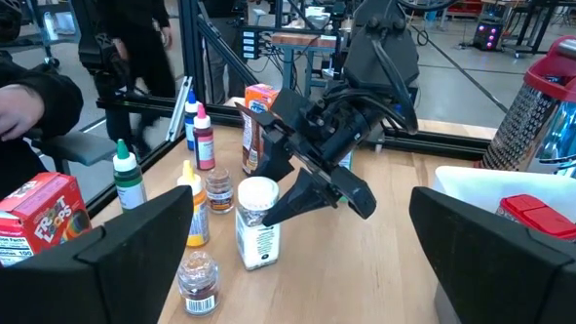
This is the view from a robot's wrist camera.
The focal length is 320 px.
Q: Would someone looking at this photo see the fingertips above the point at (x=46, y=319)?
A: yes
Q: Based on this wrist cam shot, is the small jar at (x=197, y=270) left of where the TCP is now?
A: yes
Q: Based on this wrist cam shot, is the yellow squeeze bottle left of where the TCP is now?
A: yes
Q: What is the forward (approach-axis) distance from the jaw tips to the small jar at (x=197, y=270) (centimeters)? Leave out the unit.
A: 14.8
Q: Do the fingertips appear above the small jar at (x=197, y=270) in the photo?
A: yes
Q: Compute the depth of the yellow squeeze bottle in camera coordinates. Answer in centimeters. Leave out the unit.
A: 36.8
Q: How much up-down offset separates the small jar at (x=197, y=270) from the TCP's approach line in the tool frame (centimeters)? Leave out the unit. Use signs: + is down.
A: +16.5
